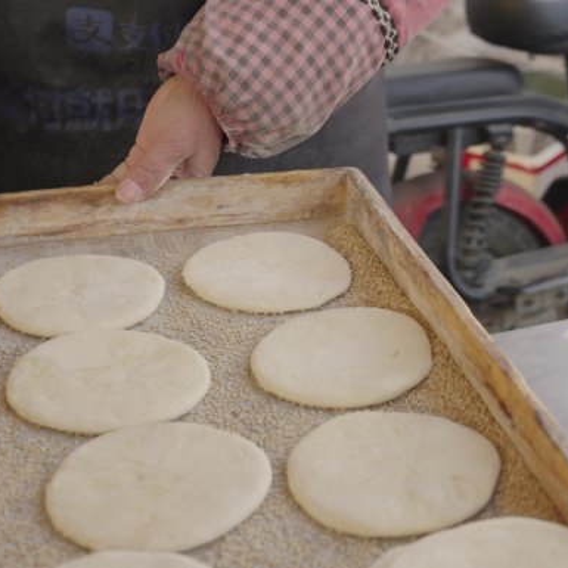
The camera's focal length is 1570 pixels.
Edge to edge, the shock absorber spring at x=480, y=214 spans 0.05 m.
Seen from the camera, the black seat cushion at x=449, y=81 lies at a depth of 2.61 m.
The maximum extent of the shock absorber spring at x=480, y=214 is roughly 0.24 m.
